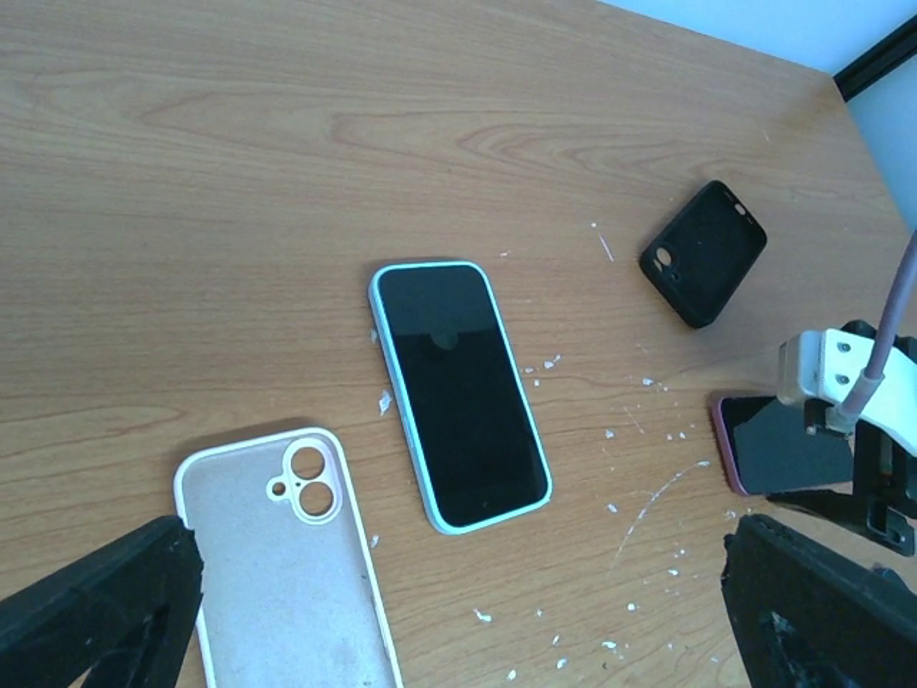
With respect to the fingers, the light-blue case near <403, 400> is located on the left.
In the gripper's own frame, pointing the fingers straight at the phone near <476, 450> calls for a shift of 9 mm right and 106 mm down.
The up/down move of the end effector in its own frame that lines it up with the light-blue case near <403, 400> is 78 mm down.
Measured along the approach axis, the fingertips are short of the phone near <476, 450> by 179 mm.
